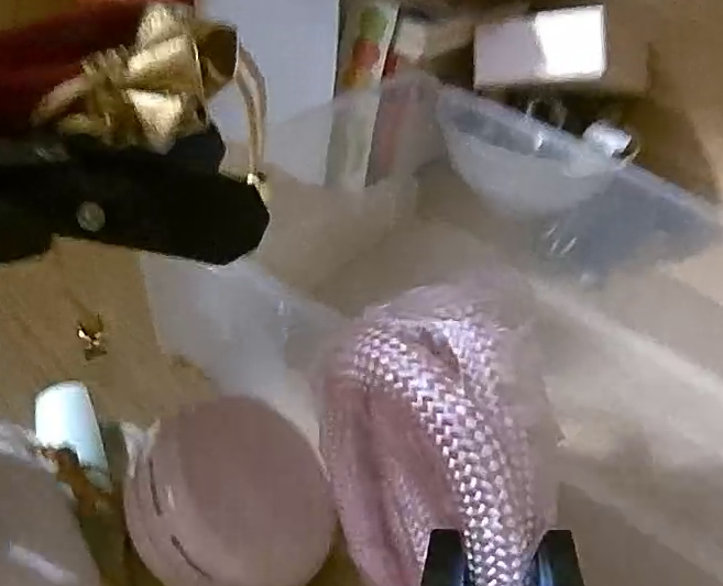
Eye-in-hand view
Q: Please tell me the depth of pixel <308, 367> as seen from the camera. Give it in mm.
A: 209 millimetres.
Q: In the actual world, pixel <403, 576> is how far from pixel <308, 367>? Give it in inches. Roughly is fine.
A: 3 inches.
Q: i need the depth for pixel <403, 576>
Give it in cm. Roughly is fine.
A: 14 centimetres.
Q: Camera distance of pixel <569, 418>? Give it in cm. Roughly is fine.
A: 26 centimetres.
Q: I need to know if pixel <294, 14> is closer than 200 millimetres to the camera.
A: No.
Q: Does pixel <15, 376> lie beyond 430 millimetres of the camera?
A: No.
